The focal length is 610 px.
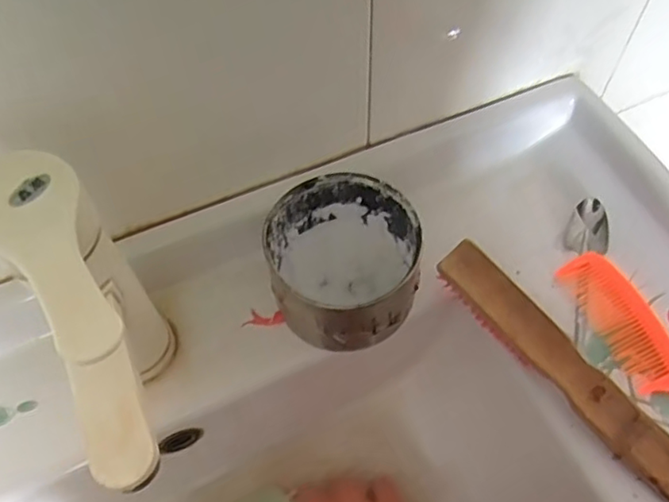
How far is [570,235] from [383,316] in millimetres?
177

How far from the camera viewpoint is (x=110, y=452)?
280 mm

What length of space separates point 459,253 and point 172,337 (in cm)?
20.9

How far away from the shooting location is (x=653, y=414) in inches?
15.80

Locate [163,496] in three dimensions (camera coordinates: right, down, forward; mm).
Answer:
(-131, 189, 482)

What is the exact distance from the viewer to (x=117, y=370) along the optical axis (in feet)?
0.99

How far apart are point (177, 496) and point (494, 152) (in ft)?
1.21

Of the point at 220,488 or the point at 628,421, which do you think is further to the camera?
the point at 220,488

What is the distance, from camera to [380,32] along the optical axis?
559mm

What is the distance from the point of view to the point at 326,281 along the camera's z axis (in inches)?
17.76

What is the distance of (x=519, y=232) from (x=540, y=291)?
2.08 inches

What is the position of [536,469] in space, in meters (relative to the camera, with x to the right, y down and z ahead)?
(0.140, 0.152, 0.420)

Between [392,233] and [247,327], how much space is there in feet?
0.41

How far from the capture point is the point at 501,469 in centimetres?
43.9

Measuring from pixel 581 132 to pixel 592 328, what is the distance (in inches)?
6.48

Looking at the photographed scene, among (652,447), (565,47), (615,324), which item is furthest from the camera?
(565,47)

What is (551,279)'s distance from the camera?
1.485 feet

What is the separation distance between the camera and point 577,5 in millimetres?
447

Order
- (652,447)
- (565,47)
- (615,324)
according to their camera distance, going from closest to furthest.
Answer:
(652,447) → (615,324) → (565,47)

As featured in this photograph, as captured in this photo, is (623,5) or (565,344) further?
(623,5)

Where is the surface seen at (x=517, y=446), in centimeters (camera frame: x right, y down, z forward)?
(13.1, 14.0, 43.2)

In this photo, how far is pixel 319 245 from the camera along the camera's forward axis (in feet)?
1.50

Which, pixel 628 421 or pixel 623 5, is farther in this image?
pixel 623 5
